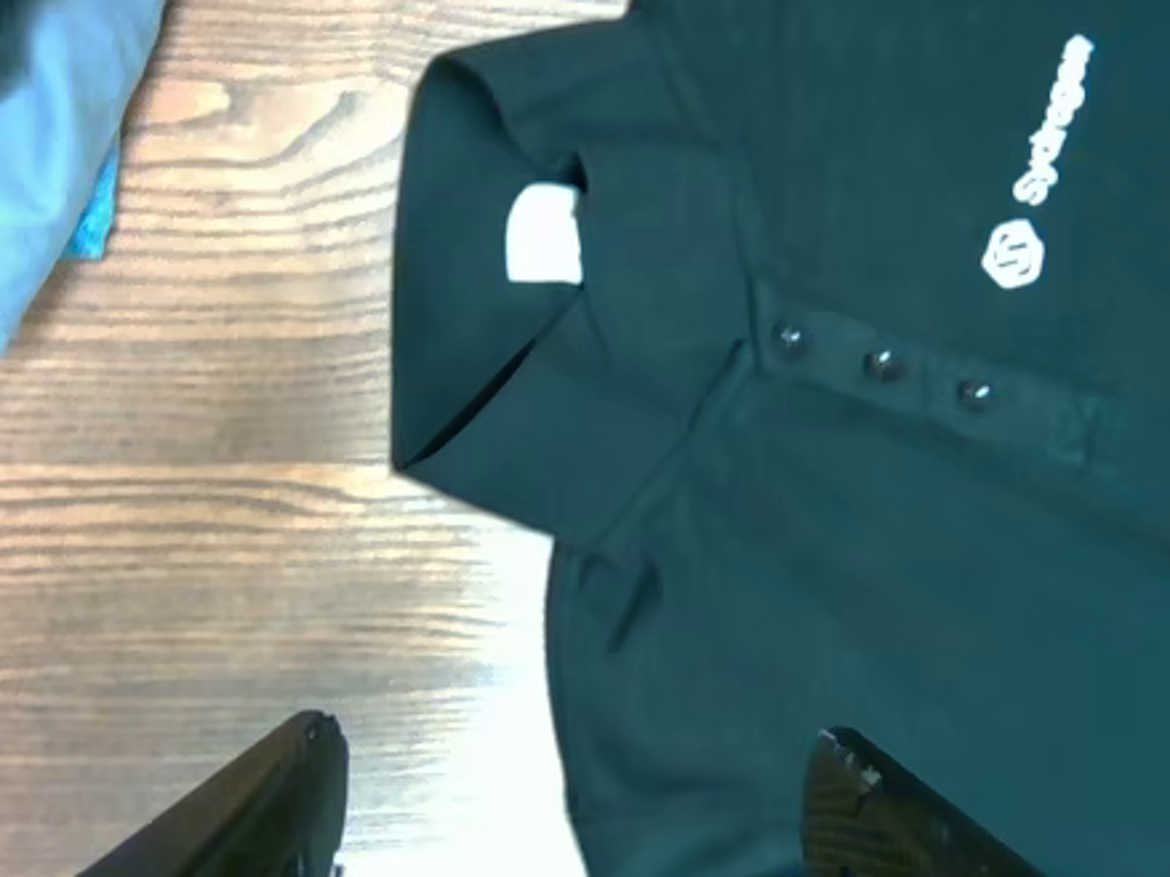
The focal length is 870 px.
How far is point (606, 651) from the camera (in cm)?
29.8
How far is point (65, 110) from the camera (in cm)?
22.6
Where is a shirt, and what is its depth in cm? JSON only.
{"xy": [955, 422], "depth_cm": 29.4}
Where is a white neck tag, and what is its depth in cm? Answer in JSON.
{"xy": [545, 249], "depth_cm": 28.4}
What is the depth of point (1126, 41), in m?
0.298
